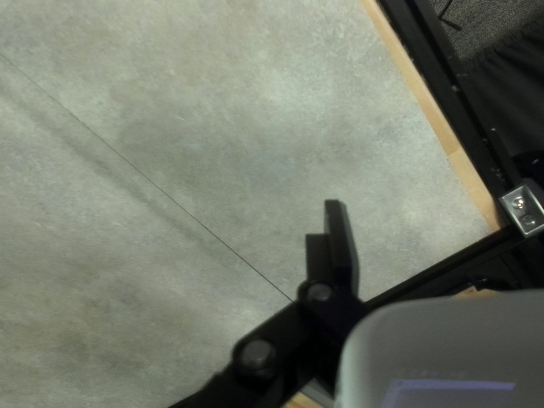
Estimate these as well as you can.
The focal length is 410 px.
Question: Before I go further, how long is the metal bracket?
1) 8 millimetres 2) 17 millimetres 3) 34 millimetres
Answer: 3

